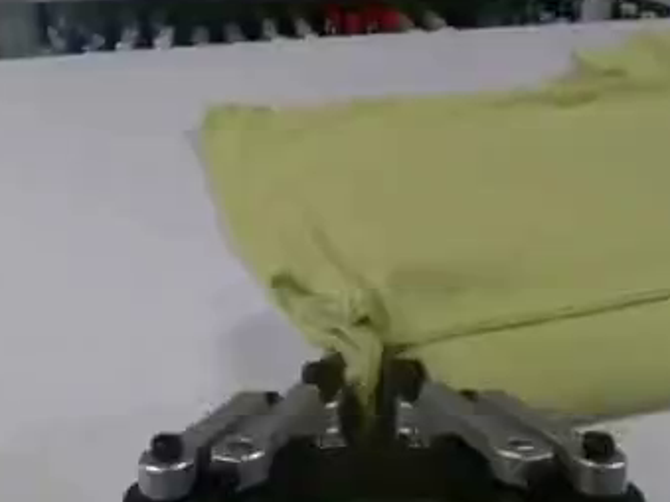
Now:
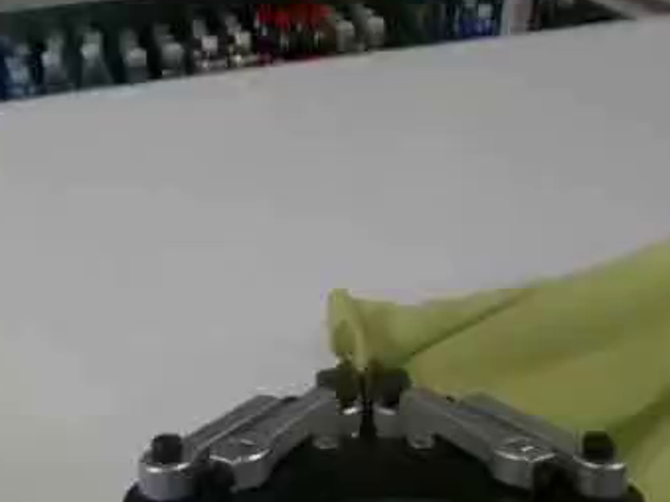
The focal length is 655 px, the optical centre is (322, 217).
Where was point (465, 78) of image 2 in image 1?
[532, 58]
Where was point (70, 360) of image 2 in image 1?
[93, 273]
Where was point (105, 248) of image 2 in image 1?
[144, 181]
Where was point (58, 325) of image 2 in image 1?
[87, 242]
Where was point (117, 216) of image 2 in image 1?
[161, 155]
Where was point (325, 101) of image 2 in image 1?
[383, 71]
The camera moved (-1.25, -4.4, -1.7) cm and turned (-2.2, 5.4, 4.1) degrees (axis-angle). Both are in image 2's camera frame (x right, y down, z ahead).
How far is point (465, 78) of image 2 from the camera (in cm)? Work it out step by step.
In image 1: (532, 58)
Lens distortion: small
Corrected for the turn = (532, 58) rotated by (2.2, -5.4, -4.1) degrees = (455, 23)
Parallax in y = 23 - 78 = -55 px
Pixels from centre = 23 - 217 = -194 px
Depth = (focal length * move down - pixels from centre * move ahead) / parallax = (655 * (-4.4) - (-194) * (-1.7)) / (-55) = (-2882 - 329.8) / (-55) = -3211.8 / (-55) = 58.4 cm
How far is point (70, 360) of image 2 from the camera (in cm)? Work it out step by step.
In image 1: (93, 273)
Lens distortion: small
Corrected for the turn = (93, 273) rotated by (2.2, -5.4, -4.1) degrees = (26, 268)
Parallax in y = 268 - 360 = -92 px
Pixels from centre = 268 - 217 = 51 px
Depth = (focal length * move down - pixels from centre * move ahead) / parallax = (655 * (-4.4) - 51 * (-1.7)) / (-92) = (-2882 - (-86.7)) / (-92) = -2795.3 / (-92) = 30.4 cm
